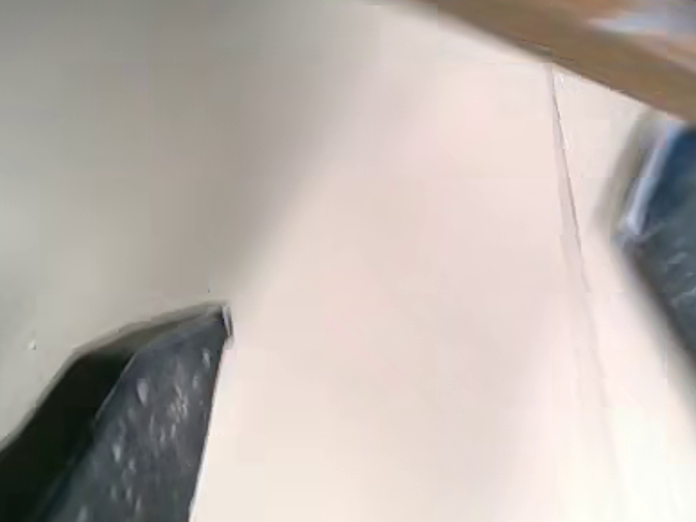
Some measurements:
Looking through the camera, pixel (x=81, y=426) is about 2.5 in away.
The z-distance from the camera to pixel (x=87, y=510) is 2.5 in.
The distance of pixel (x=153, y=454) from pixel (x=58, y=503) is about 0.7 in.
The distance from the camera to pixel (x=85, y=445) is 2.5 in.
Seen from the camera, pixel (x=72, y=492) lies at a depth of 2.4 in.
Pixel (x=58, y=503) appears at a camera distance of 2.4 in.
